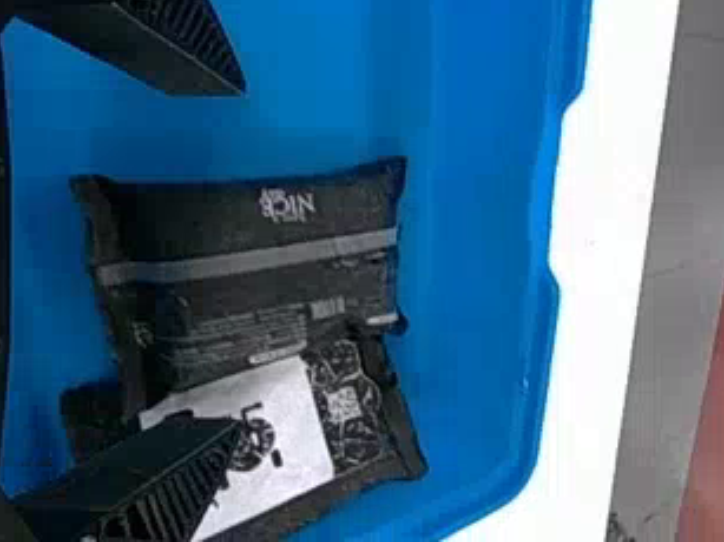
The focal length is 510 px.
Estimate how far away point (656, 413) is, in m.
2.112
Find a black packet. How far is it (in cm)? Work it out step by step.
Location: (241, 265)
Opposite edges: (99, 297), (394, 279)
Size in pixels = sqrt((394 - 99)**2 + (297 - 279)**2) = 296 px
Physical size ~ 12.3 cm
Distance = focal length * physical size / size in pixels = 510 * 12.3 / 296 = 21.2 cm
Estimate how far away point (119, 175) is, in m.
0.195
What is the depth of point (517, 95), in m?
0.228
